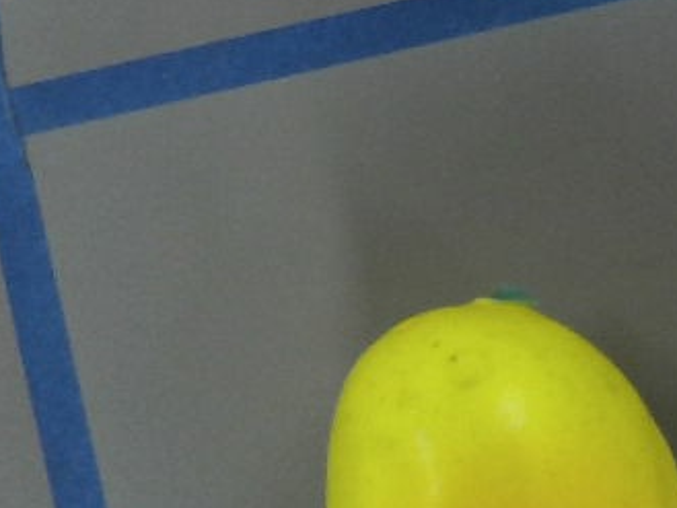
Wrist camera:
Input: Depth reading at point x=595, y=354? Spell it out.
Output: one hundred sixty-three millimetres
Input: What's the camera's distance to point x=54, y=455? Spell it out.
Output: two hundred six millimetres
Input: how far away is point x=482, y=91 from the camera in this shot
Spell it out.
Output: one hundred ninety-four millimetres
